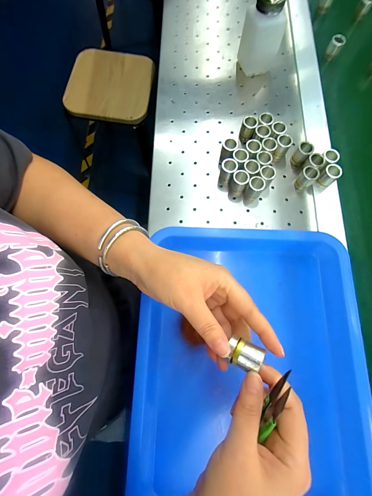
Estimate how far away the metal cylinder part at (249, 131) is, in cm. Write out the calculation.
Endpoints: (253, 116), (241, 143)
Physical size ≈ 4.6 cm
Size in pixels = √((253 − 241)² + (143 − 116)²) = 30 px
Focal length ≈ 240 px
Depth = focal length × physical size / size in pixels = 240 × 4.6 / 30 = 36.8 cm
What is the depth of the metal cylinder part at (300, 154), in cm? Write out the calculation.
Endpoints: (310, 143), (291, 165)
Physical size ≈ 4.5 cm
Size in pixels = √((310 − 291)² + (165 − 143)²) = 29 px
Depth = focal length × physical size / size in pixels = 240 × 4.5 / 29 = 37.2 cm
